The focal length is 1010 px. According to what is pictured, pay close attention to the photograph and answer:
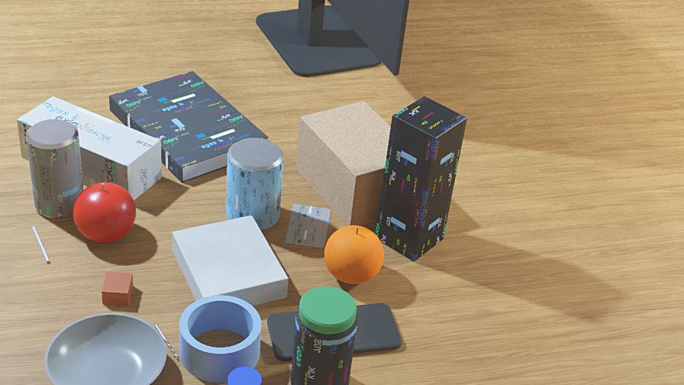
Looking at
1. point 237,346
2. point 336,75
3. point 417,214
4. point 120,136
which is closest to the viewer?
point 237,346

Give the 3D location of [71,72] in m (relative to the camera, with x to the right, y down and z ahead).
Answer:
(-0.444, -0.196, 1.650)

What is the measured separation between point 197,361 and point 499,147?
2.176 feet

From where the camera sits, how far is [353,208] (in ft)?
4.50

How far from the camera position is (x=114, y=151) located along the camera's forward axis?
1.38 meters

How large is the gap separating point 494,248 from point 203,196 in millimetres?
414

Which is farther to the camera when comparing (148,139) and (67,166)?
(148,139)

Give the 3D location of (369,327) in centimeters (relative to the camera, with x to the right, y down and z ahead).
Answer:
(3.3, 16.6, 123.7)

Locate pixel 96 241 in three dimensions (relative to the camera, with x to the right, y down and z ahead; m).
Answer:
(-0.318, 0.063, 1.306)

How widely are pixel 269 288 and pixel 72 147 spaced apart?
1.041 ft

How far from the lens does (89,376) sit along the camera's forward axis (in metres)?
1.14

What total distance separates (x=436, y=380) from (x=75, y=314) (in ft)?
1.45

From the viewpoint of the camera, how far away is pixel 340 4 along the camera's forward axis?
1673mm

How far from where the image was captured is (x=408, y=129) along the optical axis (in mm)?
1253

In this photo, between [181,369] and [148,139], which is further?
[148,139]

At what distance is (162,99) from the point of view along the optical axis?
1.56 m

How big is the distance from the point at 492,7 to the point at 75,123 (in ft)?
2.98

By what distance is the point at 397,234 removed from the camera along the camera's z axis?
1.35m

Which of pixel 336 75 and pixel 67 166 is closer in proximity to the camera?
pixel 67 166

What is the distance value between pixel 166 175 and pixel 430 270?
1.344ft

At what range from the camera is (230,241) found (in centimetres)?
130.1

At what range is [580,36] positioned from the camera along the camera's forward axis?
6.270 feet

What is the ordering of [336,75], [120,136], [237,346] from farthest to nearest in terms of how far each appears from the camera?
[336,75] → [120,136] → [237,346]
